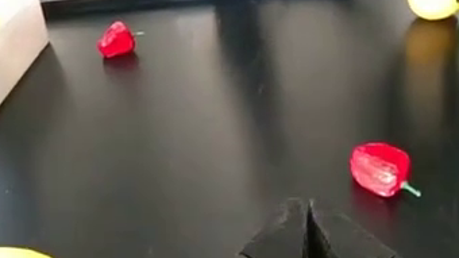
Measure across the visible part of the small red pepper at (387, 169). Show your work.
Physical span: about 3.5 cm
Edges: (350, 169), (409, 169)
Span in the image = 409 - 350 = 59 px
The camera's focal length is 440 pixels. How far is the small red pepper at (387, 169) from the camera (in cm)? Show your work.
Depth = focal length * physical span / span in the image = 440 * 3.5 / 59 = 26.1 cm
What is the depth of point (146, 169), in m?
0.300
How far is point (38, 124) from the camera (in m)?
0.351
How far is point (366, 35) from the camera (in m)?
0.445
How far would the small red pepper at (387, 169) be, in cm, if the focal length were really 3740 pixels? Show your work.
Depth = focal length * physical span / span in the image = 3740 * 3.5 / 59 = 221.9 cm
